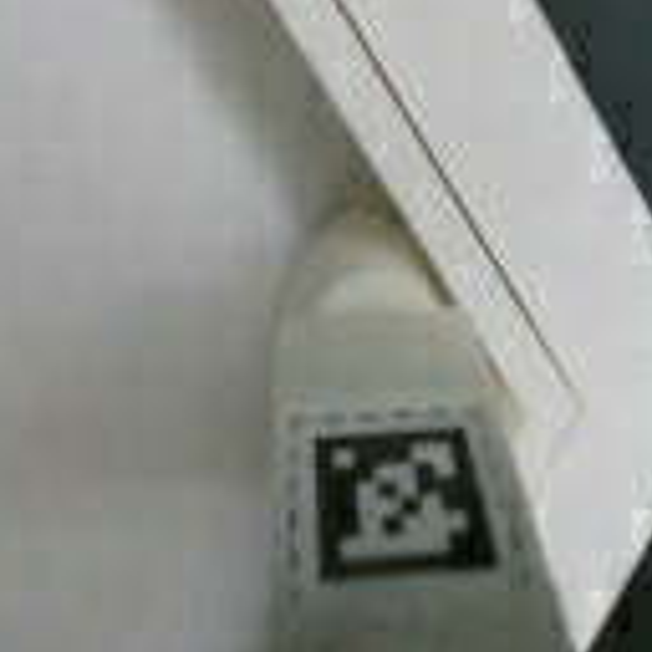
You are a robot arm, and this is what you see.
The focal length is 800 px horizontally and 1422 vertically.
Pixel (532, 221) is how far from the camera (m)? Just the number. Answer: 0.128
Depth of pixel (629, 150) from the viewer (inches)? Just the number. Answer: 6.2
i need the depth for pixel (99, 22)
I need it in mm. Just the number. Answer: 143
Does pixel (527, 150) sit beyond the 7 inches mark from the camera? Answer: no
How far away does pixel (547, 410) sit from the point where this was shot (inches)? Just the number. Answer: 5.3
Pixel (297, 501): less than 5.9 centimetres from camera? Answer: no
